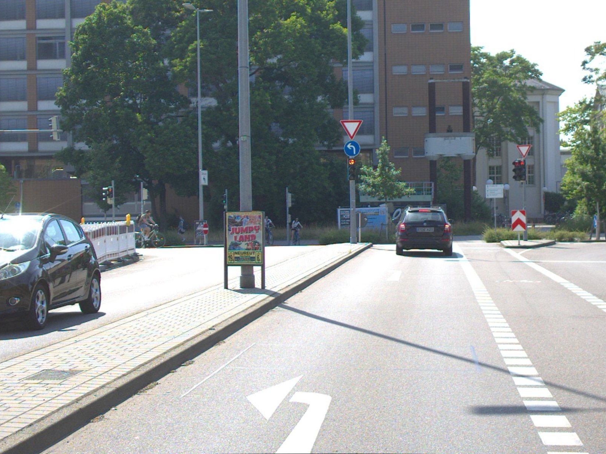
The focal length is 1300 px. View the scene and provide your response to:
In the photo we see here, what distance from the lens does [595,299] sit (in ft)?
69.9

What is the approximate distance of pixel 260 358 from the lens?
12.9 metres

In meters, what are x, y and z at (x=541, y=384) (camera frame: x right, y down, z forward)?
(2.04, 1.34, 11.10)

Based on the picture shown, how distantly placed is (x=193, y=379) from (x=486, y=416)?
9.73ft

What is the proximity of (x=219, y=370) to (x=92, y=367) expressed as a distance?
1.36 meters

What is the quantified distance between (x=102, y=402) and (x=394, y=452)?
230 centimetres

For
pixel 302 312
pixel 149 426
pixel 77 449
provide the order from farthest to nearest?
1. pixel 302 312
2. pixel 149 426
3. pixel 77 449

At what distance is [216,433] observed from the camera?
28.2 ft

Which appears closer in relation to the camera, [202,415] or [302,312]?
[202,415]

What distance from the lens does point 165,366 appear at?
1129cm

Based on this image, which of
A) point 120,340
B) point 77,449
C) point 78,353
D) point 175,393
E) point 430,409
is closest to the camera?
point 77,449

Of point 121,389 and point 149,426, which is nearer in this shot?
point 149,426

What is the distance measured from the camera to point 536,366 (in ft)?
40.5

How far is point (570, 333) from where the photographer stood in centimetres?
1577

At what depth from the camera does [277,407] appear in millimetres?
9772

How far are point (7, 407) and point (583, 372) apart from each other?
5.51 metres

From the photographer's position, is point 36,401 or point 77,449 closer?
point 77,449

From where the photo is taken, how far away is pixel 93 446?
26.9 ft

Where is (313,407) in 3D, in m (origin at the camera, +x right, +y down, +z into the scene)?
(0.08, 1.34, 9.68)

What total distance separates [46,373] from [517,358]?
4.88m

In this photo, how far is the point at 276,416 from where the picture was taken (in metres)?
9.45

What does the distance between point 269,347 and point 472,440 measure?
567 centimetres

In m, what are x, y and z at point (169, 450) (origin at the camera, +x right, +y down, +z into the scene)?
(-0.83, 1.38, 8.10)
